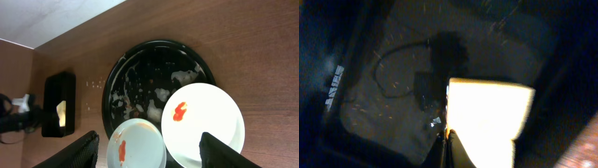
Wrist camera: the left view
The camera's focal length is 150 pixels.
Hey, is the round tray at (108, 100) within 26 centimetres of your fingertips right now? Answer: No
